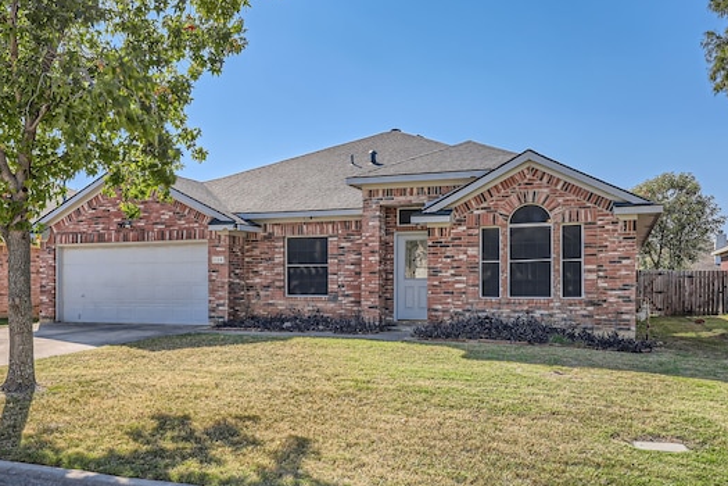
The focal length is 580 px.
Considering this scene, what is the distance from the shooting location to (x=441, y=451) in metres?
5.00

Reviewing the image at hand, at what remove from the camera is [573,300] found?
1218 cm

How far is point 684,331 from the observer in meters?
15.9

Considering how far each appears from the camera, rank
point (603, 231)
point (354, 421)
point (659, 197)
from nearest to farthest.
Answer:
point (354, 421) < point (603, 231) < point (659, 197)

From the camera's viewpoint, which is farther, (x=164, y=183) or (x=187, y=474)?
(x=164, y=183)

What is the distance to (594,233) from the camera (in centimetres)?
1209

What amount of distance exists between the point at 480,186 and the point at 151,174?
7489mm

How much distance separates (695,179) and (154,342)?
34.4 metres

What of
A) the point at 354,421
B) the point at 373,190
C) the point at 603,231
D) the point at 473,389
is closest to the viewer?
the point at 354,421

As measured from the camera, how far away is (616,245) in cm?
1191

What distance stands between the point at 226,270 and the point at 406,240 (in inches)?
183

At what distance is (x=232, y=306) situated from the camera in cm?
1513

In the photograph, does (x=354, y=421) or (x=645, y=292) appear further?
(x=645, y=292)

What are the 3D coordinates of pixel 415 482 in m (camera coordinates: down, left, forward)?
(1.78, -0.38, 4.37)

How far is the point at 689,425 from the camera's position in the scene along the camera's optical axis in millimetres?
5761

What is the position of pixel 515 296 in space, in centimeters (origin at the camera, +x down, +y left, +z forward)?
(116, -328, 1270)

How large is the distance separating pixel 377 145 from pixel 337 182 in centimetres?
284

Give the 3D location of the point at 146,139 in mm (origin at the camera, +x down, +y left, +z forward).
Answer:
(-1040, 2191, 5861)

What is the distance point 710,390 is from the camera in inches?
290

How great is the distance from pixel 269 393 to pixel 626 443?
12.9ft

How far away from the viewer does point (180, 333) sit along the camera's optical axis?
13.1 m

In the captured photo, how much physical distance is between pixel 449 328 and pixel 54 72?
27.9 feet

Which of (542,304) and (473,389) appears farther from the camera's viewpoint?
(542,304)
